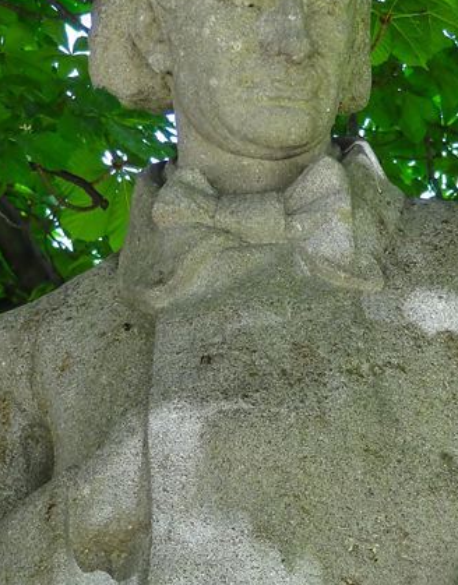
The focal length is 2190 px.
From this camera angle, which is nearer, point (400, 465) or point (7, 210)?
point (400, 465)

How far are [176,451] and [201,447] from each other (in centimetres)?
5

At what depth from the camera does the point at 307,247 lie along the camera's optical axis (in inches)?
151

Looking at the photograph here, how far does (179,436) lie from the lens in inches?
142

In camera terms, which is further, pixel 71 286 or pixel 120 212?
pixel 120 212

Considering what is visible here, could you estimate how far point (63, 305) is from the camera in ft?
13.4

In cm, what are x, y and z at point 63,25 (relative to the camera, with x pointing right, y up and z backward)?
(-53, 85, -703)

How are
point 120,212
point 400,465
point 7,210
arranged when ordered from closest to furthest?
point 400,465, point 120,212, point 7,210

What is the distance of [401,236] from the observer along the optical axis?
155 inches

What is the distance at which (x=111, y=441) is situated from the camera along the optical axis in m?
3.70

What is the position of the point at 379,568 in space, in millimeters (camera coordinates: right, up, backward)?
(238, -438, -3459)

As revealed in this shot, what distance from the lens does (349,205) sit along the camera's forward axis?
3848 mm

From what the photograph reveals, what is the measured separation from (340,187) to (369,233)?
0.32 ft

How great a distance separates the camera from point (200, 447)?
358cm

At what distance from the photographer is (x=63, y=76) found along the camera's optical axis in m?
6.70

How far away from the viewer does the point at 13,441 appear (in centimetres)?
402

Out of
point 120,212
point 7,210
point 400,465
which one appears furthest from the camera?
point 7,210

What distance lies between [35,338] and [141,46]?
60 cm

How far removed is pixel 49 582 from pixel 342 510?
20.7 inches

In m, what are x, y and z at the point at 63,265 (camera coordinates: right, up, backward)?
(-0.58, 0.09, -7.67)

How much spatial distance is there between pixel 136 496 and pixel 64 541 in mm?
151

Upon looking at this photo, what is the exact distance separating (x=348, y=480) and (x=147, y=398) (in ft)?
1.37

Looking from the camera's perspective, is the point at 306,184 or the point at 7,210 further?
the point at 7,210
